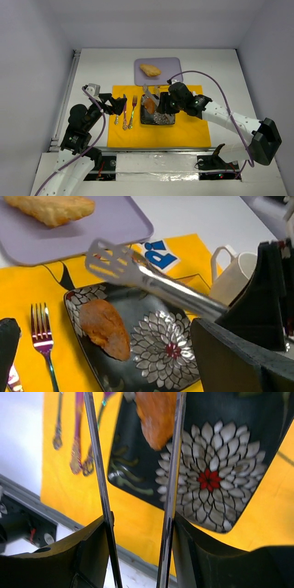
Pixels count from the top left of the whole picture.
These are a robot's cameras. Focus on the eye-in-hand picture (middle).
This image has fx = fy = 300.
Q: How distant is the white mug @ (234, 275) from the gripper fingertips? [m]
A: 0.388m
